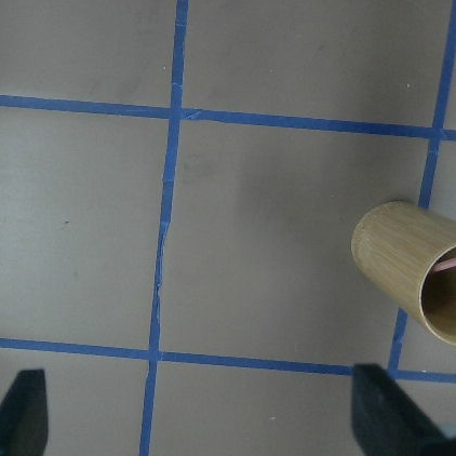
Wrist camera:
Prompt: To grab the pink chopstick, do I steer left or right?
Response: right

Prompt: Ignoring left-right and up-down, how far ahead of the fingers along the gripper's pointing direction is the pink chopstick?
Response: 22.6cm

